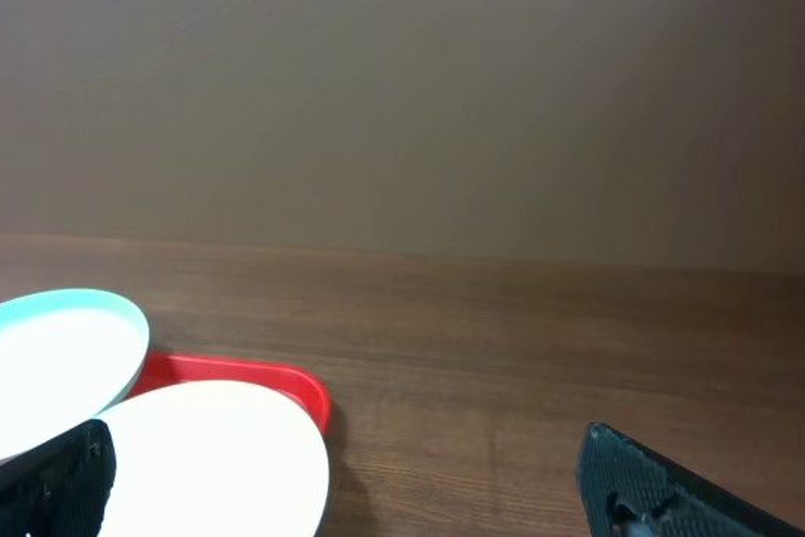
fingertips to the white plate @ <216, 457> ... left: 8 cm, down: 17 cm, forward: 16 cm
